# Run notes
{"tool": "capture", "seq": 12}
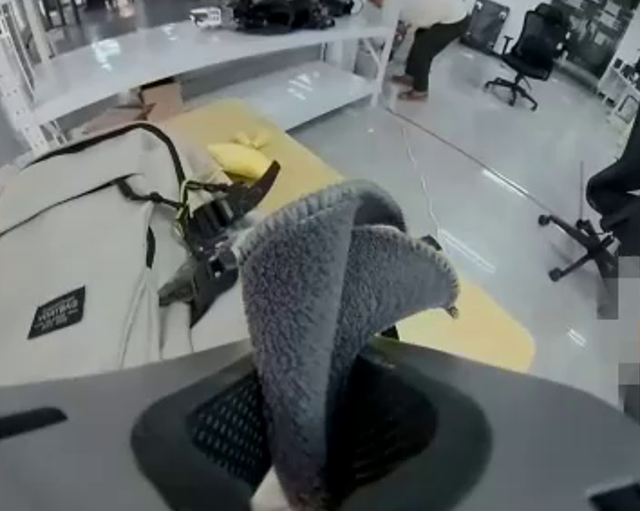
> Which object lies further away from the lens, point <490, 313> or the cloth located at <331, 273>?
Point <490, 313>.
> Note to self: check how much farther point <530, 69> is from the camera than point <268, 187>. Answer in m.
Roughly 1.82 m.
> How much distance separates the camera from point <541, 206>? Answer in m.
Roughly 1.52 m.
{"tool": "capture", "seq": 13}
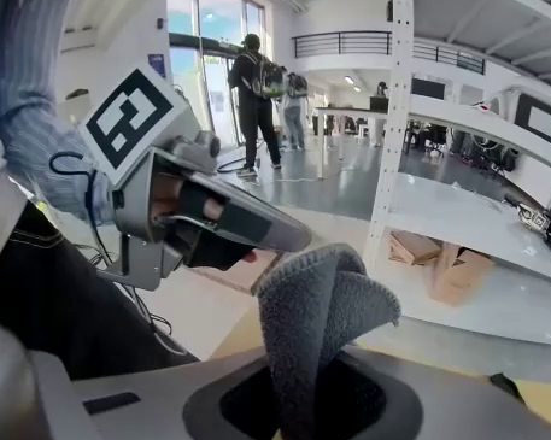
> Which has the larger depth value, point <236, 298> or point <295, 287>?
Point <236, 298>.
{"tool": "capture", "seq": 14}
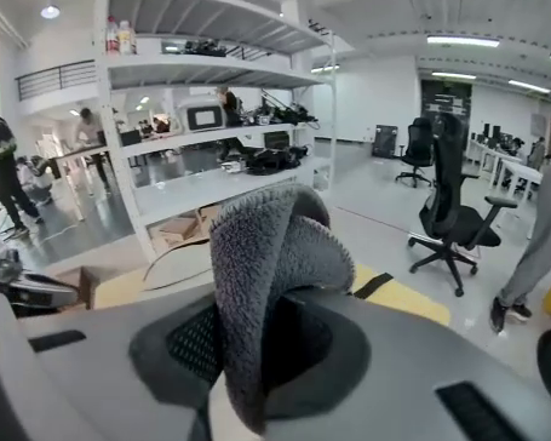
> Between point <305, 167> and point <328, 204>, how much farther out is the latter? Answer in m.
Roughly 0.61 m.
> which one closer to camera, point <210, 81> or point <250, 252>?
Point <250, 252>.
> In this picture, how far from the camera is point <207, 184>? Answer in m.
Roughly 1.25 m.
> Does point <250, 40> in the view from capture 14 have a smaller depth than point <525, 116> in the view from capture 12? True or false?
True.
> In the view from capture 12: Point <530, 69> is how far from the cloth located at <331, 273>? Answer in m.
Roughly 3.63 m.
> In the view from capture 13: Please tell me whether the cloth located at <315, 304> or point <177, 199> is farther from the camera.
Point <177, 199>.
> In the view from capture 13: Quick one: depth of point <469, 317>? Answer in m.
Roughly 0.53 m.
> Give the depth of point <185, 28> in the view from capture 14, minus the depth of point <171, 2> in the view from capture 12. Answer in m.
-1.83 m.
